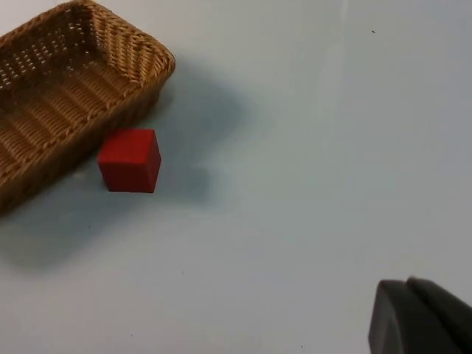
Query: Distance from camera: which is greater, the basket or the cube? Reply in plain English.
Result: The farther one is the basket.
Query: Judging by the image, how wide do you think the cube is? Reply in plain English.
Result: Around 70 millimeters, I'd say.
